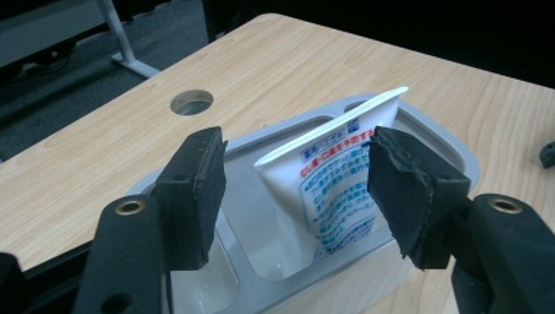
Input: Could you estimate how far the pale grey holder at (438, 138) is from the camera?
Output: approx. 151 millimetres
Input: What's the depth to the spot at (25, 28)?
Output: approx. 1245 millimetres
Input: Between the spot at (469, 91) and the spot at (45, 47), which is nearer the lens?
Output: the spot at (469, 91)
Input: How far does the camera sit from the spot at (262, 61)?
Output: approx. 418 millimetres
